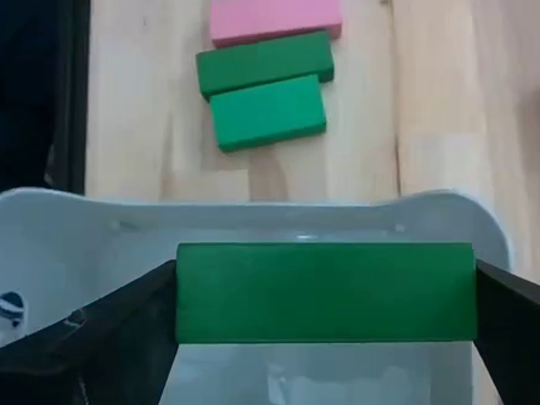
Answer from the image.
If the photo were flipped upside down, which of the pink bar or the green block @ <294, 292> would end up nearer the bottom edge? the pink bar
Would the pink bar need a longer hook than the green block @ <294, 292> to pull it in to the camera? yes
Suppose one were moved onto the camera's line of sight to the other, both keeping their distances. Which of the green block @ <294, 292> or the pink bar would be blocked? the pink bar
